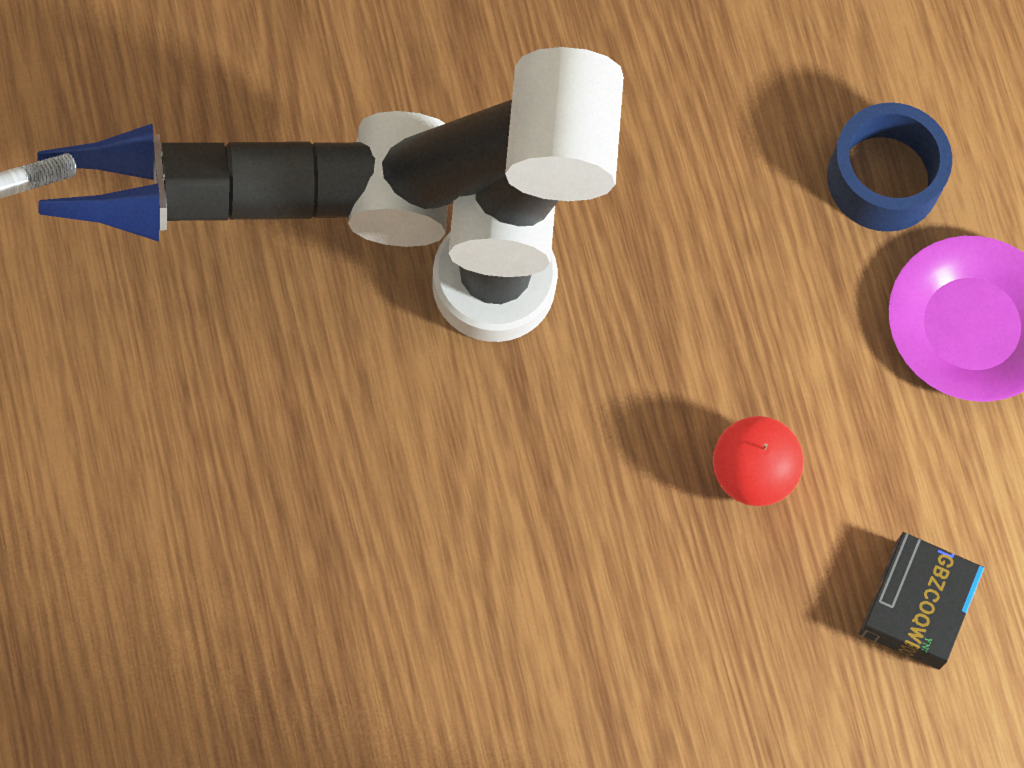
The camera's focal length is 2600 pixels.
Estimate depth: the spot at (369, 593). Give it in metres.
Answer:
Around 2.06 m.
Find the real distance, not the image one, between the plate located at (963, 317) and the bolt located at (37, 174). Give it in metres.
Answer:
About 0.76 m.
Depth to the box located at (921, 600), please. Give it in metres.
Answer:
About 2.05 m.
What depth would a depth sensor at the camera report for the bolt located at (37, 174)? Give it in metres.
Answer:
Roughly 2.02 m.
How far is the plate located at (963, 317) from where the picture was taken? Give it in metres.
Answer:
Close to 2.16 m.
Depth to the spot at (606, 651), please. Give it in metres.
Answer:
Around 2.06 m.
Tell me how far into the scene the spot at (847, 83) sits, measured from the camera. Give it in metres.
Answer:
Its depth is about 2.23 m.
